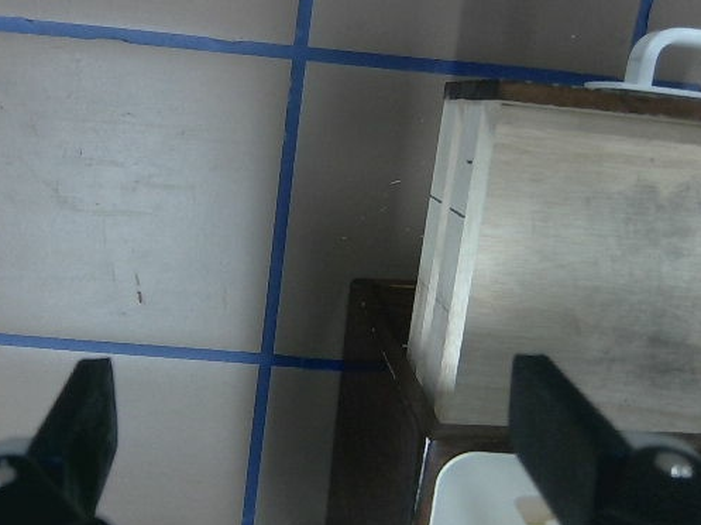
How far are the gripper fingertips from the drawer at (593,261), in meters? Tell me briefly.
I'd put it at 0.277 metres.

